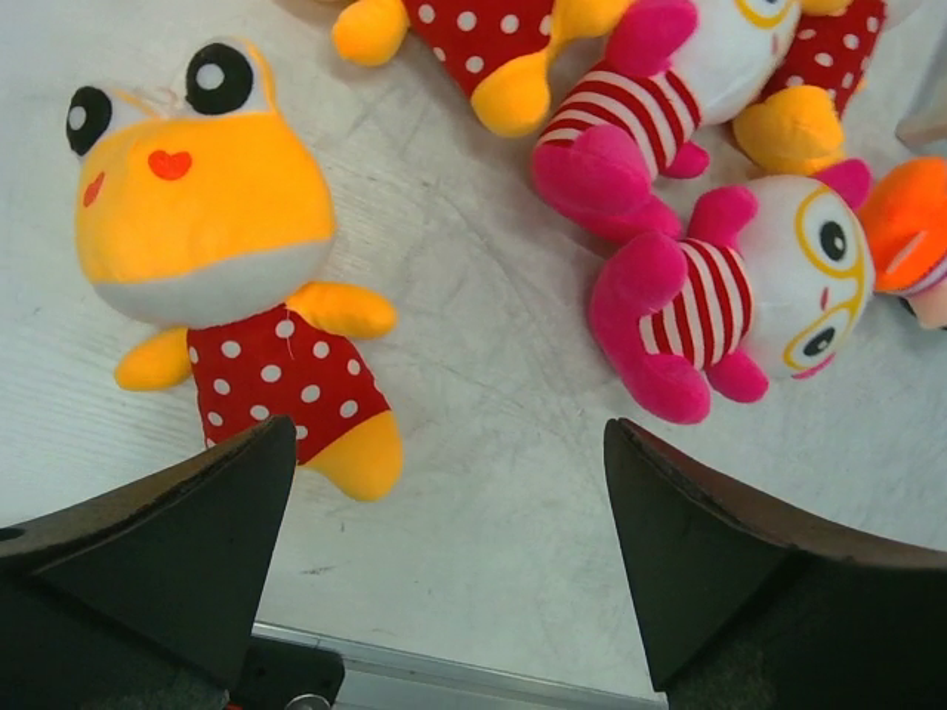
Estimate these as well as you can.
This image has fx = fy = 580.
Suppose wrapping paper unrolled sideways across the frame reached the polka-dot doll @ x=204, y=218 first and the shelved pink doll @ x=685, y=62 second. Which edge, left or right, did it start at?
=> Left.
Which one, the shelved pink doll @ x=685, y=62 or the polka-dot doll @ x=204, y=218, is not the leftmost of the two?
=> The shelved pink doll.
